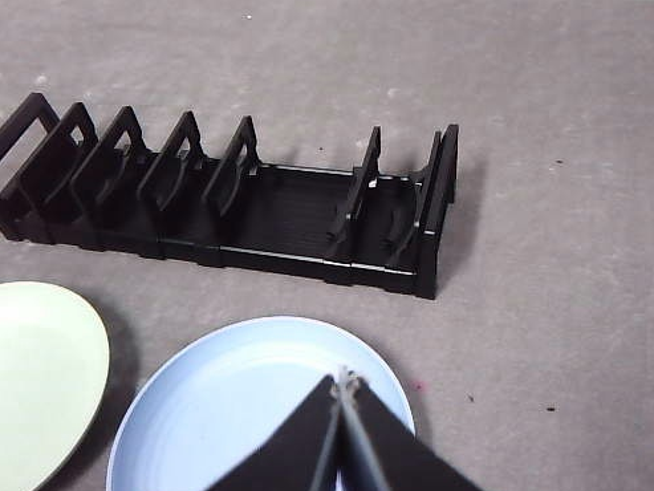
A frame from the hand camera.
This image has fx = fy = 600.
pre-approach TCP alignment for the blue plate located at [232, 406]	82 mm to the left / 175 mm down
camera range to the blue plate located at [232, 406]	433 mm
